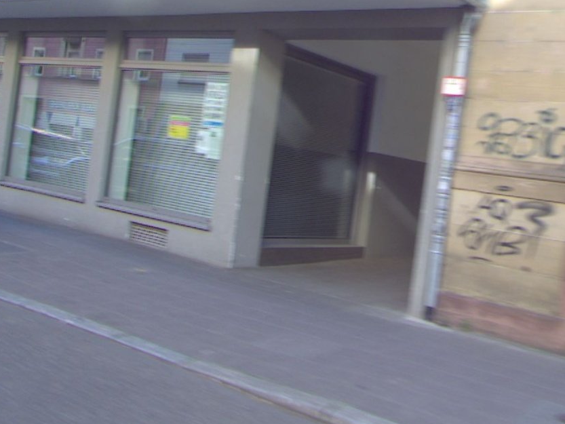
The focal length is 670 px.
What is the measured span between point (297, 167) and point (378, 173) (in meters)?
3.84

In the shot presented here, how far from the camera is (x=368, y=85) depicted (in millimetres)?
11280

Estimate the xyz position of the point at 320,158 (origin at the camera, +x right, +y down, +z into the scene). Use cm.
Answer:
(89, -118, 1536)

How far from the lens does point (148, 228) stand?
1032cm

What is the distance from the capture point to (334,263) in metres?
10.5

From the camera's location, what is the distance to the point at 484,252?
664 cm

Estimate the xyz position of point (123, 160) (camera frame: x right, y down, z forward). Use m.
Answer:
(-2.45, -0.80, 11.32)

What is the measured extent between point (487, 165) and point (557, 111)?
2.94 ft

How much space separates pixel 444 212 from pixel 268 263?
329cm

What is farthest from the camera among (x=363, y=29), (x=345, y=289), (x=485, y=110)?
(x=345, y=289)

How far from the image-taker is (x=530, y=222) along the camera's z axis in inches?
249

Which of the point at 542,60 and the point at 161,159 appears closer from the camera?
the point at 542,60

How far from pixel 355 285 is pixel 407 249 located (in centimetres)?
363

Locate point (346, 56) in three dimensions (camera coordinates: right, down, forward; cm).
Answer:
(100, -232, 1031)

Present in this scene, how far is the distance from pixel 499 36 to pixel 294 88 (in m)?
8.17

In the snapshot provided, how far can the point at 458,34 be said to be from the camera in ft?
22.7

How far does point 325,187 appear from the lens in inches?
622

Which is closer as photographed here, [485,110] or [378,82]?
[485,110]

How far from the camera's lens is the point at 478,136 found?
680 centimetres

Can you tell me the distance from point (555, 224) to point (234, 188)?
4.43 metres

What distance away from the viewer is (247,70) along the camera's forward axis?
29.6ft

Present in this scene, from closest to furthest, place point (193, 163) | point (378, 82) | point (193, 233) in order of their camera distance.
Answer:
point (193, 233)
point (193, 163)
point (378, 82)

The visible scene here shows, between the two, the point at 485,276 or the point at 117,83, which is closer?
the point at 485,276
